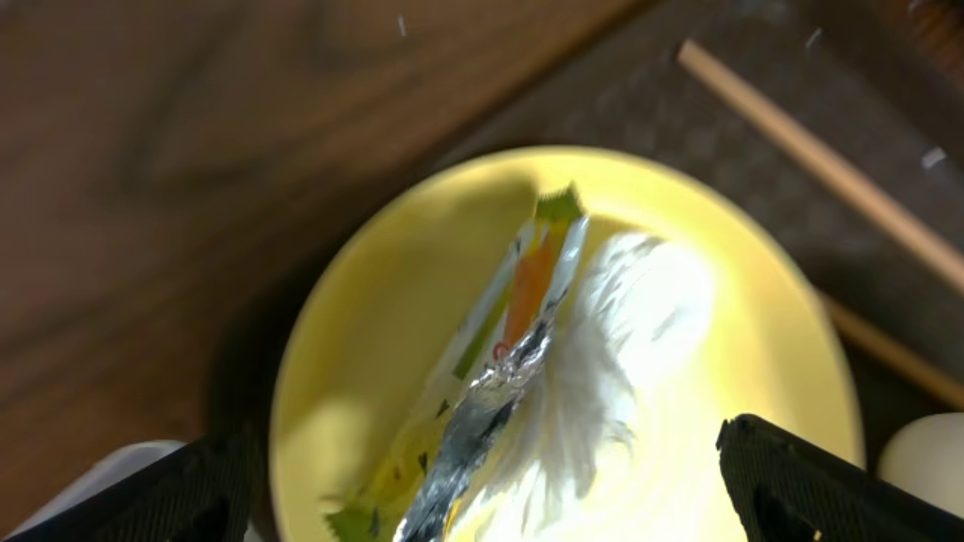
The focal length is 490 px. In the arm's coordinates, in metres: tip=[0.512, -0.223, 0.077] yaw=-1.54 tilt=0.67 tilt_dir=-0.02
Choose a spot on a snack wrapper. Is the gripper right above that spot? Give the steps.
Snack wrapper: pixel (402, 505)
Where the gripper would land: (476, 428)
Offset right in the picture ≈ -0.020 m
Offset up in the picture ≈ -0.020 m
Picture right, in the arm's axes = (cos(yaw), sin(yaw)) = (cos(-1.54), sin(-1.54)) = (0.031, -1.000)
Picture up, in the arm's axes = (-sin(yaw), cos(yaw)) = (1.000, 0.031)
Move = offset right * picture right + offset up * picture up = -0.020 * (0.031, -1.000) + (-0.020) * (1.000, 0.031) = (-0.021, 0.019) m
Goal = tip + move = (0.512, -0.223) + (-0.021, 0.019) = (0.491, -0.204) m
Length of the move = sqrt((-0.021)^2 + 0.019^2) = 0.028 m
Lined up (within 0.02 m)? 0.028 >= 0.02, so no
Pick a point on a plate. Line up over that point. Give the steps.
Plate: pixel (402, 280)
Where the gripper would land: (476, 428)
Offset right in the picture ≈ -0.026 m
Offset up in the picture ≈ 0.046 m
Picture right, in the arm's axes = (cos(yaw), sin(yaw)) = (cos(-1.54), sin(-1.54)) = (0.031, -1.000)
Picture up, in the arm's axes = (-sin(yaw), cos(yaw)) = (1.000, 0.031)
Move = offset right * picture right + offset up * picture up = -0.026 * (0.031, -1.000) + 0.046 * (1.000, 0.031) = (0.045, 0.027) m
Goal = tip + move = (0.512, -0.223) + (0.045, 0.027) = (0.557, -0.196) m
Length of the move = sqrt(0.045^2 + 0.027^2) = 0.052 m
Lined up already (within 0.02 m)? 0.052 >= 0.02, so no
